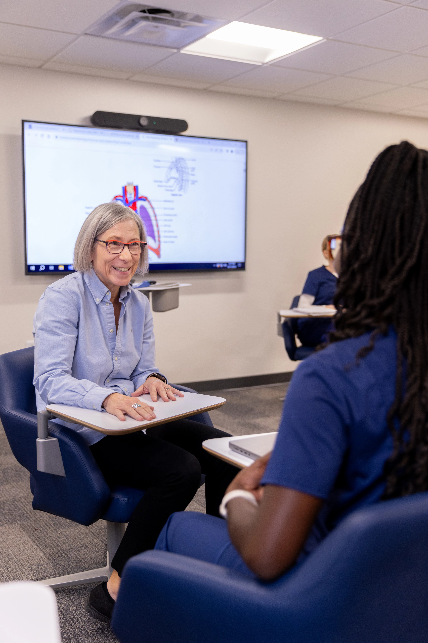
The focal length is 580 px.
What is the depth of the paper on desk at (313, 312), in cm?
404.7
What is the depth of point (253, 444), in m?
1.297
